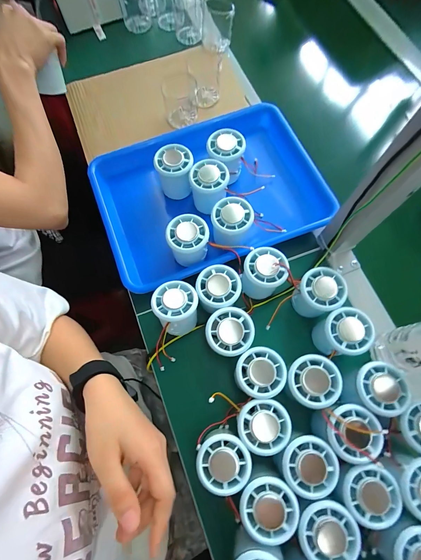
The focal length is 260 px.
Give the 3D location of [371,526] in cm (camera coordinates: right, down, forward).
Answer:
(15.9, 24.7, 22.8)

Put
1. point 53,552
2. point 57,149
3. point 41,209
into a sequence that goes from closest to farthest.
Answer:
point 53,552 < point 41,209 < point 57,149

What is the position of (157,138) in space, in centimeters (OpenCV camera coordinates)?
(-8.8, -22.2, 44.8)

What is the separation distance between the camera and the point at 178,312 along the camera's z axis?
30.6cm

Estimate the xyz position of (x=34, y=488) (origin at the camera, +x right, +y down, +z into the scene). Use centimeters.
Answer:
(-14.8, 17.8, 19.0)

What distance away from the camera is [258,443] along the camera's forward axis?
25.7cm

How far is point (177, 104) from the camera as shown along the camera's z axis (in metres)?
0.508

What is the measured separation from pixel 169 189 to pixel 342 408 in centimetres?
38.2

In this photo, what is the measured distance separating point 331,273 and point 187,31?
58.8 cm

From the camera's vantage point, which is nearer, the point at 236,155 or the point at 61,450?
the point at 61,450

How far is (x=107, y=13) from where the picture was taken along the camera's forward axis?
0.579 m

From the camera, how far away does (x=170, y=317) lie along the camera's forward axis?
0.298 m

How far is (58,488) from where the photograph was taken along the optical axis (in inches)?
8.10

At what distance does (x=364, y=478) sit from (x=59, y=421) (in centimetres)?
32.0

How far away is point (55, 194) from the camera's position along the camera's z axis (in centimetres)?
37.0

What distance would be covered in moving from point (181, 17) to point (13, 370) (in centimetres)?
71.2

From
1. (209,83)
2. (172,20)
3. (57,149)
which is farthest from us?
(172,20)

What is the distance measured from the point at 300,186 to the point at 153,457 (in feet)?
1.644

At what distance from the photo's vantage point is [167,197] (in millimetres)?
435

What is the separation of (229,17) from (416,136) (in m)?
0.474

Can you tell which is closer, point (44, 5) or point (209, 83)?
point (209, 83)

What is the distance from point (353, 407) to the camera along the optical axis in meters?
0.268

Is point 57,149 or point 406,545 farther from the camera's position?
point 57,149
